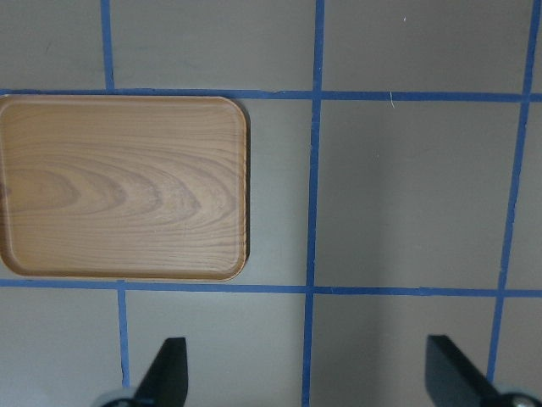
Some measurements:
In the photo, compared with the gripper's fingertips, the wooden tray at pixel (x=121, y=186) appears higher.
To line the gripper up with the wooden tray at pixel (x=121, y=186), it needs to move 198 mm to the left.
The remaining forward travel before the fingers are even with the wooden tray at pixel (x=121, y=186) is 326 mm.
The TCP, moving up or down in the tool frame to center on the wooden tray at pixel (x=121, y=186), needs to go 46 mm up.
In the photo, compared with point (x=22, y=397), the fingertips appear higher.
